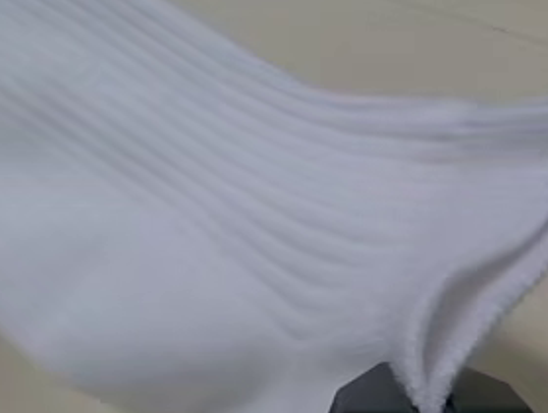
Distance of pixel (383, 176) relative to pixel (266, 115)?
A. 0.3 cm B. 0.7 cm C. 3.4 cm D. 1.6 cm
=> C. 3.4 cm
In terms of distance to the camera, which is greater: pixel (383, 176) or pixel (266, 115)?
A. pixel (266, 115) B. pixel (383, 176)
=> A. pixel (266, 115)
nearer the camera? pixel (419, 162) or pixel (130, 292)
A. pixel (130, 292) B. pixel (419, 162)
=> B. pixel (419, 162)
closer one? pixel (85, 219) / pixel (389, 276)
A. pixel (389, 276) B. pixel (85, 219)
=> A. pixel (389, 276)
What distance separates pixel (87, 223) from the camera?
A. 33.4 cm B. 7.9 cm C. 16.3 cm
=> C. 16.3 cm
